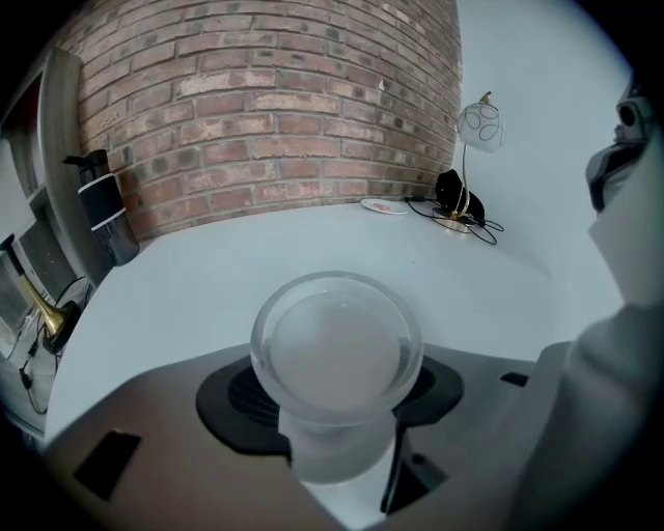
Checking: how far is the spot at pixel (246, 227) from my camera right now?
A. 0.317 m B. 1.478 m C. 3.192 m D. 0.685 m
A.
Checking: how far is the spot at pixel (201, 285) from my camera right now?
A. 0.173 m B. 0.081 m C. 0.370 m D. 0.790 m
A.
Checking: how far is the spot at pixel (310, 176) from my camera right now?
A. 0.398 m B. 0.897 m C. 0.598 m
A.
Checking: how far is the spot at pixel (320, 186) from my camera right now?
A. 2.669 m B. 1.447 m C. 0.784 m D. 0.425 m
D.
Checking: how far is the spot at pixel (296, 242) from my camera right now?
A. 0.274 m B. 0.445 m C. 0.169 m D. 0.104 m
A.
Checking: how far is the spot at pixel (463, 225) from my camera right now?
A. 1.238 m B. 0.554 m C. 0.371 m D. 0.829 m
C.
